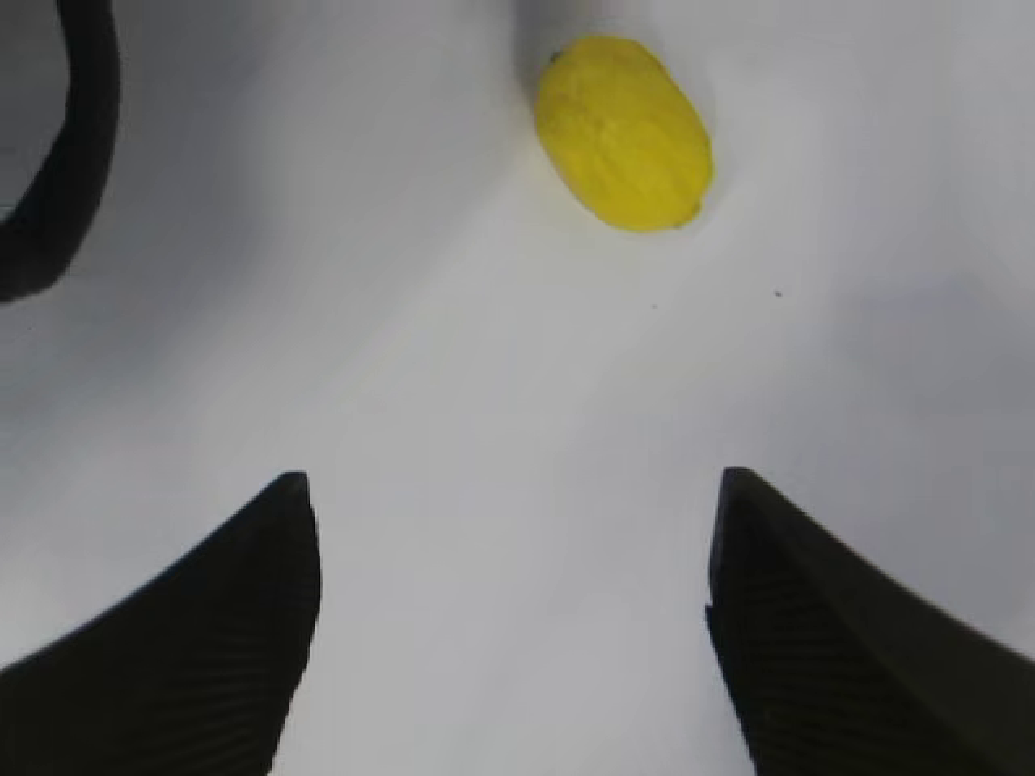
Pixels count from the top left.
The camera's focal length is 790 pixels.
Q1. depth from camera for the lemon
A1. ~0.238 metres.

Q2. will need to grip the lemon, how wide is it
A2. ~0.045 metres.

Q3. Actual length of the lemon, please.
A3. ~0.066 metres.

